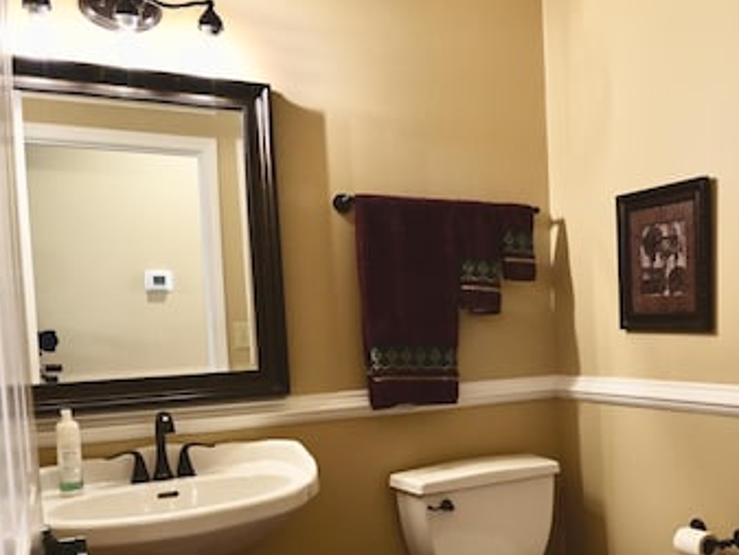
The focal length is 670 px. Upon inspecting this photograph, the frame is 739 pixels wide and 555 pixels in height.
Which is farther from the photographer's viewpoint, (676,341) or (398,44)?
(398,44)

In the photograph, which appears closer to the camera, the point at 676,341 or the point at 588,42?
the point at 676,341

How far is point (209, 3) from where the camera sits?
6.51ft

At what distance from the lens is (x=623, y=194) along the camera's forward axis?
6.82 feet

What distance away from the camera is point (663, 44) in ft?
6.33

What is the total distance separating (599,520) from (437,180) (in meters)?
1.29

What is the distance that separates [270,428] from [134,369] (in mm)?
415

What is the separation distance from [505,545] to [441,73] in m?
1.58

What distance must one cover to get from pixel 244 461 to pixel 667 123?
5.17 feet

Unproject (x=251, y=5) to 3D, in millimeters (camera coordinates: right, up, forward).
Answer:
(-341, 804, 2089)

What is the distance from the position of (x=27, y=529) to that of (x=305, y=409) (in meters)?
1.38

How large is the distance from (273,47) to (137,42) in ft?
1.24

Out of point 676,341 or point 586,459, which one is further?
point 586,459

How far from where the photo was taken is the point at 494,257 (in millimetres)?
2278

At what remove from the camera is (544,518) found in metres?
2.14

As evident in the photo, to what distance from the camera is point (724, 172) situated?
1736 mm

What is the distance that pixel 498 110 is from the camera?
94.1 inches

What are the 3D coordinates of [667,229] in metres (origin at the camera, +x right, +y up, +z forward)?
(0.89, 0.14, 1.91)

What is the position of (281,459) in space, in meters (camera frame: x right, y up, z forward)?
(-0.24, -0.52, 1.94)

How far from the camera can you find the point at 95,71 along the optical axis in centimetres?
191

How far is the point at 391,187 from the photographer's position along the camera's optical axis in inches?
87.5
